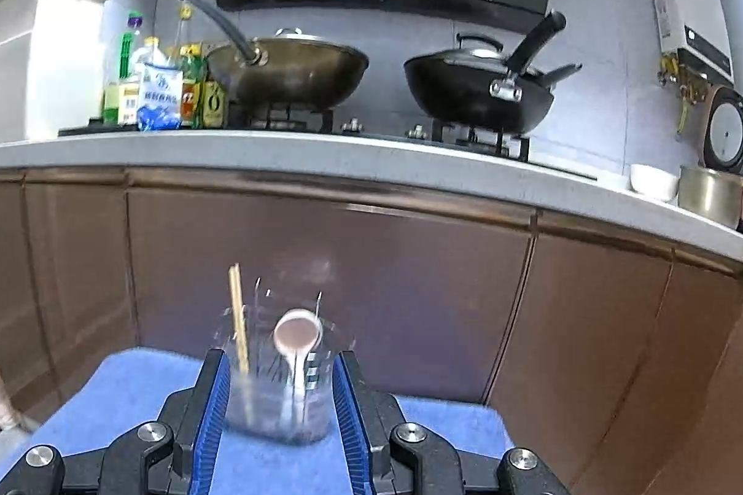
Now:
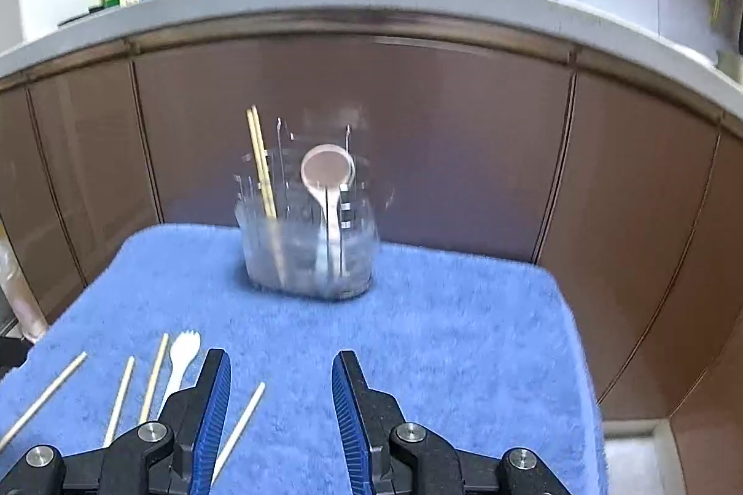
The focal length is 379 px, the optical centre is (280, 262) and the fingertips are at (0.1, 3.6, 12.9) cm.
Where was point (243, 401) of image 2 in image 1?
out of view
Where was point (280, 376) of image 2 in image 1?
out of view
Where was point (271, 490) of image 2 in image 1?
out of view
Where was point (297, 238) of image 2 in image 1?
[266, 393]
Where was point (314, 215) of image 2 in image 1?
[283, 373]
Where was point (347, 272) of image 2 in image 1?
[309, 422]
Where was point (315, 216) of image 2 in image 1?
[284, 373]
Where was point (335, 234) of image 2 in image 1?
[300, 391]
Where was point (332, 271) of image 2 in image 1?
[295, 420]
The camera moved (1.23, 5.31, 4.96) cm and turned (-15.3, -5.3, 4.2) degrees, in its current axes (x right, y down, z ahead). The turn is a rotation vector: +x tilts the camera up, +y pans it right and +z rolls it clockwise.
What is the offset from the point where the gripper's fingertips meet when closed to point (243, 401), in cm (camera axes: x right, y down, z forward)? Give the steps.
Same point in image 1: out of view, so can't triangulate
Estimated depth ≈ 30.2 cm
Right of the camera ≈ -3.1 cm
Down from the camera ≈ 11.6 cm
From the fingertips = (right, down, depth) - fingertips = (-3.1, 11.6, 30.2) - (0.1, 3.6, 12.9) = (-3.2, 8.0, 17.3) cm
Is that point where the fingertips would close? no
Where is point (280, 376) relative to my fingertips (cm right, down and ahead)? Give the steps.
Same point in image 1: out of view, so can't triangulate
Estimated depth ≈ 32.2 cm
Right of the camera ≈ -0.1 cm
Down from the camera ≈ 9.9 cm
From the fingertips = (right, down, depth) - fingertips = (-0.1, 9.9, 32.2) - (0.1, 3.6, 12.9) = (-0.2, 6.3, 19.3) cm
Is that point where the fingertips would close? no
